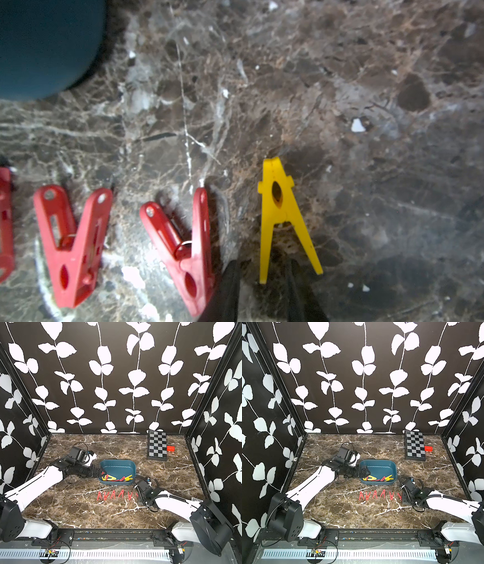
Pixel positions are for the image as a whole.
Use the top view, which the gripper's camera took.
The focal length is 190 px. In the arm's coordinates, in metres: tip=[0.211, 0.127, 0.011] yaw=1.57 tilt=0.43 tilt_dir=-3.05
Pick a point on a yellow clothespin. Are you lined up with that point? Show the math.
Yellow clothespin: pixel (282, 212)
Spot straight below the gripper: (261, 266)
Offset right in the picture ≈ 0.010 m
Offset up in the picture ≈ 0.028 m
Picture right, in the arm's axes = (cos(yaw), sin(yaw)) = (cos(1.57), sin(1.57)) = (0.001, 1.000)
Picture up, in the arm's axes = (-sin(yaw), cos(yaw)) = (-1.000, 0.001)
Move = offset right × picture right + offset up × picture up = 0.010 × (0.001, 1.000) + 0.028 × (-1.000, 0.001) = (-0.028, 0.010) m
New position = tip + move = (0.211, 0.127) + (-0.028, 0.010) = (0.183, 0.137) m
Length of the move = √((-0.028)² + 0.010²) = 0.030 m
Lined up (within 0.02 m)? 0.030 ≥ 0.02, so no
